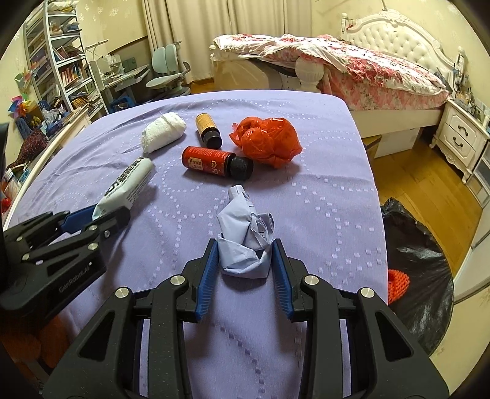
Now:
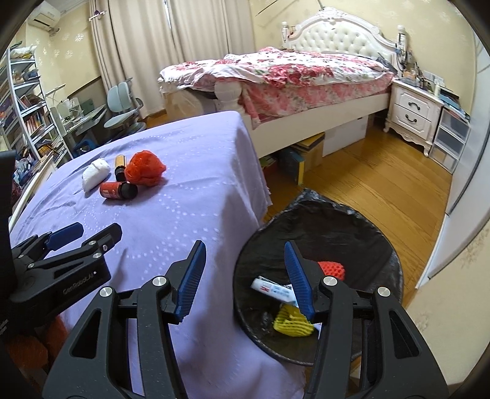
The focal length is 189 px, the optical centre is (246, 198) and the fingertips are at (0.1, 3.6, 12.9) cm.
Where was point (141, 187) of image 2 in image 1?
[259, 167]
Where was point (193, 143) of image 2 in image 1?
[313, 124]
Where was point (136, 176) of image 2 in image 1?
[267, 151]
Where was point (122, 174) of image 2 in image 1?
[216, 139]
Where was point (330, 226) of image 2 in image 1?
[404, 241]
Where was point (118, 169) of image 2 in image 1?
[209, 132]
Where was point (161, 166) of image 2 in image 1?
[299, 146]
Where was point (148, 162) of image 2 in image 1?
[287, 136]
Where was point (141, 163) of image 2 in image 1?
[278, 135]
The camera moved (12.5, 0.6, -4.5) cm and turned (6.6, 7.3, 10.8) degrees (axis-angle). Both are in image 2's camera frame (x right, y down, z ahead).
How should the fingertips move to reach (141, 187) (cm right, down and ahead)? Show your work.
Same point in image 1: (259, 167)
Lens distortion: too large to triangulate
Estimated depth ≈ 23.0 cm
Right of the camera ≈ -14.3 cm
Down from the camera ≈ -1.4 cm
Offset = (right, down, depth) - fingertips = (-14.3, -1.4, 23.0) - (0.1, 3.6, 12.9) = (-14.4, -5.0, 10.1) cm
If I closed now, would that point be between the fingertips? no
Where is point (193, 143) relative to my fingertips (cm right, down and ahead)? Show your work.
Same point in image 1: (313, 124)
Lens distortion: too large to triangulate
Estimated depth ≈ 29.0 cm
Right of the camera ≈ -8.5 cm
Down from the camera ≈ -8.9 cm
Offset = (right, down, depth) - fingertips = (-8.5, -8.9, 29.0) - (0.1, 3.6, 12.9) = (-8.6, -12.5, 16.1) cm
If I closed now, would that point be between the fingertips? no
